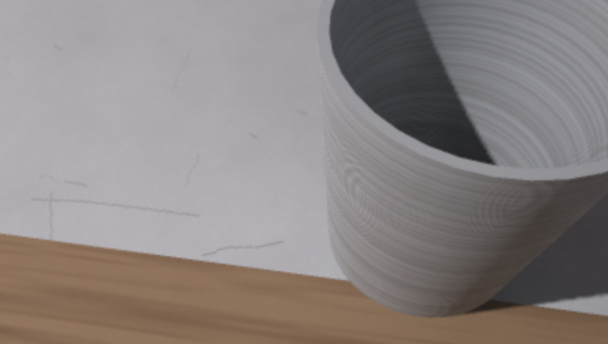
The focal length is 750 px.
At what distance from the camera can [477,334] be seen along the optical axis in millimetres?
237

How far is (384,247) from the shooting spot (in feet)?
0.68

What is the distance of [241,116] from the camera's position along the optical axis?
0.28 metres

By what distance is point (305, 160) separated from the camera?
10.76 inches

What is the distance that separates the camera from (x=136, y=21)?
0.31 meters

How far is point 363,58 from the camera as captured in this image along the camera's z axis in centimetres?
22.4
